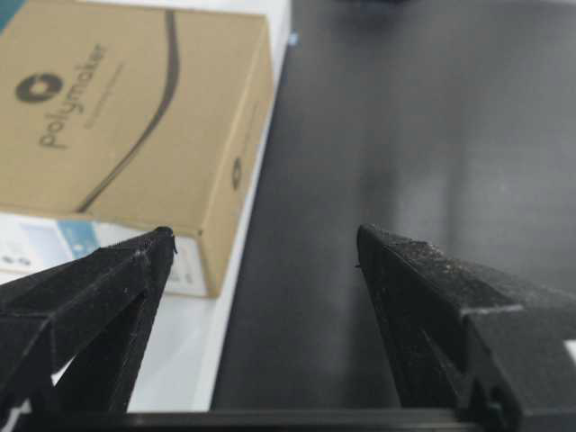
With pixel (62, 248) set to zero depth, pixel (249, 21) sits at 8.9cm.
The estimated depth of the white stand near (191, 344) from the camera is 35.1cm.
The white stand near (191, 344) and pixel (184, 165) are 11.0cm apart.
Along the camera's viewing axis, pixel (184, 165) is 34.1cm out.
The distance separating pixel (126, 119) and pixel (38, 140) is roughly 5.6cm.
